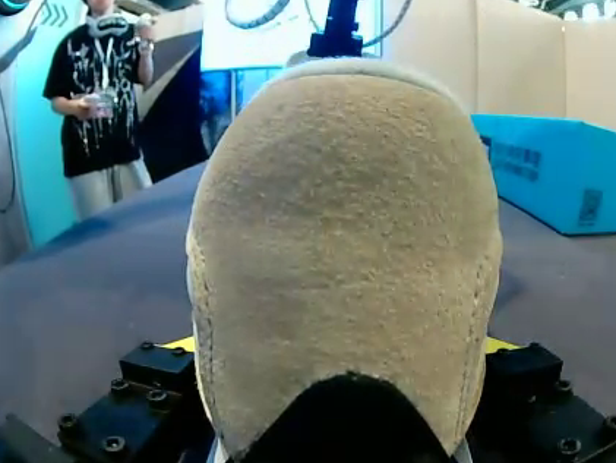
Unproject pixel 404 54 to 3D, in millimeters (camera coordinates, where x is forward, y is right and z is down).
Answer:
(1661, 592, -1125)

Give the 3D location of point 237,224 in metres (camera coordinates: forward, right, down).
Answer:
(0.057, -0.013, -0.001)

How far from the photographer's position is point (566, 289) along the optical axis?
0.179 m

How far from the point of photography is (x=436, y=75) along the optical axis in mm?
1675

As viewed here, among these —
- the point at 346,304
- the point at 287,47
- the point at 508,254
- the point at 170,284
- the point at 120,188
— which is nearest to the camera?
the point at 346,304

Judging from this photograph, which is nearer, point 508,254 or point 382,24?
point 508,254

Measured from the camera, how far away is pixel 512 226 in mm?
317

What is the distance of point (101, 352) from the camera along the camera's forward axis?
0.461 feet

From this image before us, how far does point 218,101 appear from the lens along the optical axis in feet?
6.325

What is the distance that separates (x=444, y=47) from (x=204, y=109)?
1676mm

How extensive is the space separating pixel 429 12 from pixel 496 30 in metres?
0.495

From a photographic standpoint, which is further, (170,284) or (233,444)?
(170,284)

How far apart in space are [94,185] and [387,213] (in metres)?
1.256

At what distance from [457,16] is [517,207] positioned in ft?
6.154

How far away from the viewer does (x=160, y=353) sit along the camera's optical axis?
0.082 m

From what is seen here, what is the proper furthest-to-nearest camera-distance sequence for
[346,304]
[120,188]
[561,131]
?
1. [120,188]
2. [561,131]
3. [346,304]

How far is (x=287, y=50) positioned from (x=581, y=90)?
208.4cm

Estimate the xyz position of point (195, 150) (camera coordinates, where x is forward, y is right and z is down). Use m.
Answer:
(1.978, -0.787, -0.546)

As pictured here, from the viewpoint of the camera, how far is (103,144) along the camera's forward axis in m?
0.965

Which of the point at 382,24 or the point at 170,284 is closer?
the point at 170,284

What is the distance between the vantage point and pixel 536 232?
0.296 m

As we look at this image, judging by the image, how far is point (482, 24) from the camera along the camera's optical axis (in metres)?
1.467

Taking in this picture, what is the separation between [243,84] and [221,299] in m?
2.156
